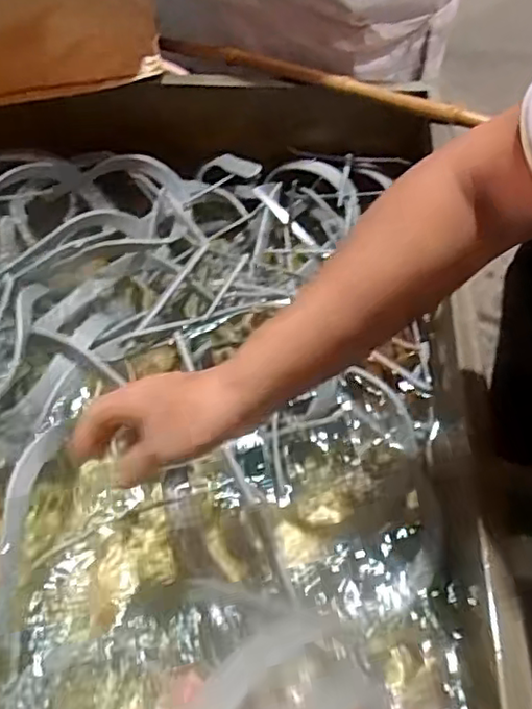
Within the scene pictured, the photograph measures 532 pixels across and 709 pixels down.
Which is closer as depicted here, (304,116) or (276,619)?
(276,619)

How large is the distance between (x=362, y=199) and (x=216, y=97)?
0.230 m

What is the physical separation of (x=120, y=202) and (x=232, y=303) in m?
0.225

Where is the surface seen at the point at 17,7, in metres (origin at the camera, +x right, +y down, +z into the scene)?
(-0.313, -0.436, 0.782)

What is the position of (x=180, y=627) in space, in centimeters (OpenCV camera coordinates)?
(-6.2, 20.0, 55.6)

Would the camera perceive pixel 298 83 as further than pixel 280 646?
Yes

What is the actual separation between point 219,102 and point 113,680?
623 millimetres

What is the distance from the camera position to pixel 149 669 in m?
0.541

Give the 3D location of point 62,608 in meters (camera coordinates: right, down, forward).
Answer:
(-0.166, 0.201, 0.607)

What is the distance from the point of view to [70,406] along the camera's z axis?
0.680 meters

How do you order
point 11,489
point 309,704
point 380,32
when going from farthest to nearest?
1. point 380,32
2. point 11,489
3. point 309,704

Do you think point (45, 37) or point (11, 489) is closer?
point (11, 489)

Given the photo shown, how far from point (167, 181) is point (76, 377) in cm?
28.7

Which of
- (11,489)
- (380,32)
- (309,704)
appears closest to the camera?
(309,704)

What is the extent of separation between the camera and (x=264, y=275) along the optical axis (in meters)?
0.738

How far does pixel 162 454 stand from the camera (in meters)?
0.431

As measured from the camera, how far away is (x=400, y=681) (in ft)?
1.724

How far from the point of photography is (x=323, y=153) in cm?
83.9

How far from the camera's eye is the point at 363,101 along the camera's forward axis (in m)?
0.740

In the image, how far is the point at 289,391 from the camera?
42.2cm

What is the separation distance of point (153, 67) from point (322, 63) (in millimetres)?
214

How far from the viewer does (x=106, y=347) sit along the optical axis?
2.262 ft

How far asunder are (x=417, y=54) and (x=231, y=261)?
0.391 meters
